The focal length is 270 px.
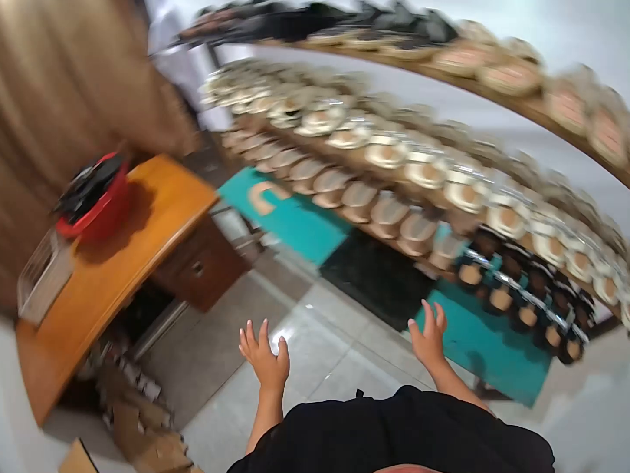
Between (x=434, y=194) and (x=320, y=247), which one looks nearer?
(x=434, y=194)

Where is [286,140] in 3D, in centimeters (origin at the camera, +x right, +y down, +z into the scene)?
(-9.1, -30.6, 81.4)

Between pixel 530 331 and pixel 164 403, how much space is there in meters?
1.781

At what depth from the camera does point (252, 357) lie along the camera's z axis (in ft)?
1.602

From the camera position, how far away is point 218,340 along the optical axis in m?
1.487

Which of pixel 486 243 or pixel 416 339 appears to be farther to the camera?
pixel 486 243

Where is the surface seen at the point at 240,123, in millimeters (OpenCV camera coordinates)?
(-298, -451, 973)

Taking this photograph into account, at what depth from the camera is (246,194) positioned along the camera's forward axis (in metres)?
1.169

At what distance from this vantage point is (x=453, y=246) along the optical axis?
603 millimetres

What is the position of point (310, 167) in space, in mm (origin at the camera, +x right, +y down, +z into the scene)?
(-13, -208, 790)

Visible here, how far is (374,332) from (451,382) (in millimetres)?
858

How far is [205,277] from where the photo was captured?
1.298m

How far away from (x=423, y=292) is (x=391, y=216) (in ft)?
1.144

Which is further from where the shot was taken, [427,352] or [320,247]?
[320,247]

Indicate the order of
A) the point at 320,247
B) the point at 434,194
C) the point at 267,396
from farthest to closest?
1. the point at 320,247
2. the point at 434,194
3. the point at 267,396

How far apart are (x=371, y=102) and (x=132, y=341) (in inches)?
69.23

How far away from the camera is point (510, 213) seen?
16.34 inches

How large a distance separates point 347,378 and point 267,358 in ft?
3.065

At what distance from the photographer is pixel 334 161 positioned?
0.767m

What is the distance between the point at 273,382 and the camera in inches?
17.82

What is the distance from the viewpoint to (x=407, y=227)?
2.043 feet

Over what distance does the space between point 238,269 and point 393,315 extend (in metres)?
0.997

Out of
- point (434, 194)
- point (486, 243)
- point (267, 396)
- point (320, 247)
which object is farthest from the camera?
point (320, 247)
